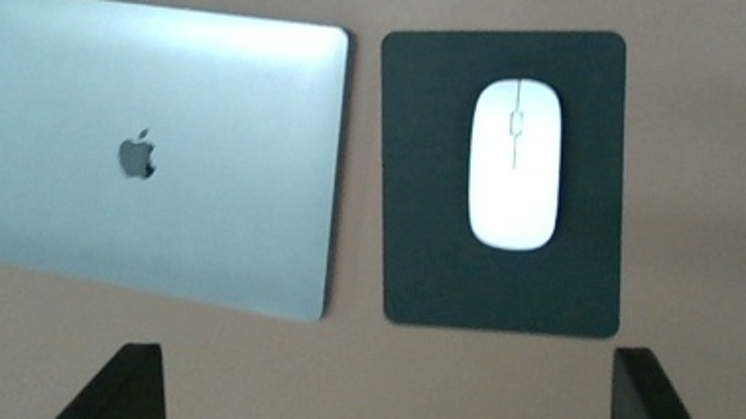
Prompt: What's the distance between the mouse located at 514,154 and the silver laptop located at 146,148 in millimetres?
Response: 269 mm

Prompt: Camera distance of the silver laptop located at 146,148 in millimetres?
Response: 557 mm

Prompt: Planning a pinch grasp on the mouse located at 514,154: how wide is it in millimetres?
Response: 59 mm

Prompt: How long is the mouse located at 514,154, as best you can tell in millimetres?
Response: 113 mm

Prompt: Depth to the mouse located at 514,154, please. In millimetres, please.
Response: 502 mm

